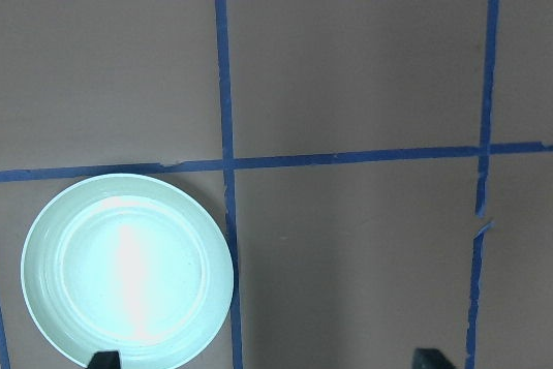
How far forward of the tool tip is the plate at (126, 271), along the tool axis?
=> Approx. 0.303 m
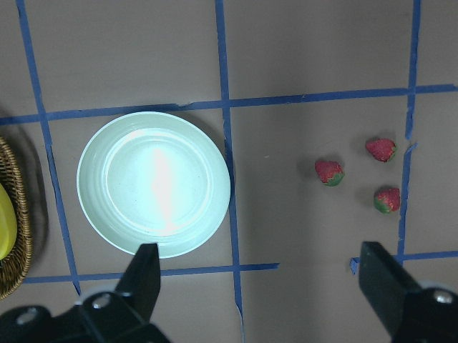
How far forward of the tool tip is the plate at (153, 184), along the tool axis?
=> Approx. 0.286 m
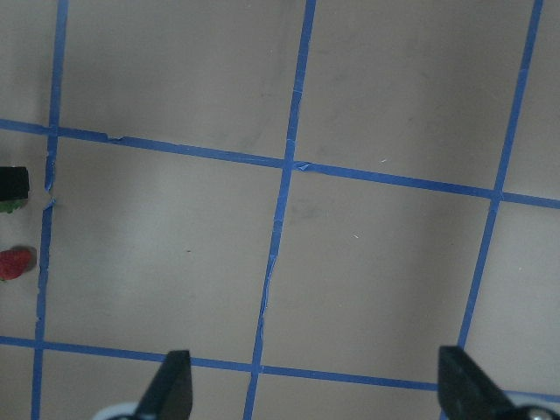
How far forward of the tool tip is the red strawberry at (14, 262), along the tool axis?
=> Approx. 0.251 m
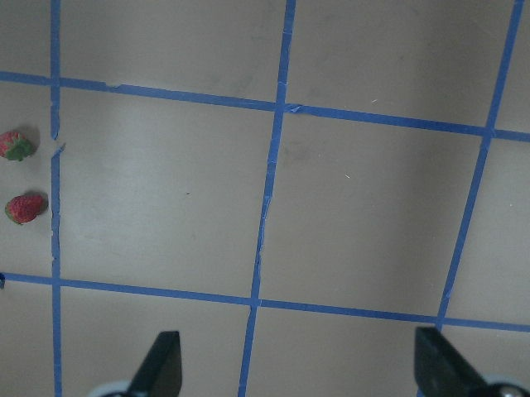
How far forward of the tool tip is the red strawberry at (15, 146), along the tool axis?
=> Approx. 0.253 m
